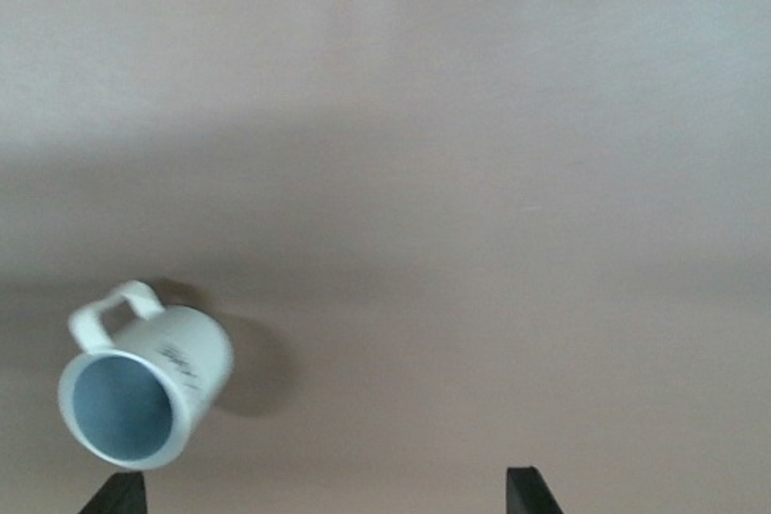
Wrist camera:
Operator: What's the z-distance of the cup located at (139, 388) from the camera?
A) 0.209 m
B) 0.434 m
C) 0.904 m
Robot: B
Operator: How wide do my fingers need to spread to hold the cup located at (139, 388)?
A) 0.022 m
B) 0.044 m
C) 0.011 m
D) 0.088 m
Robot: D
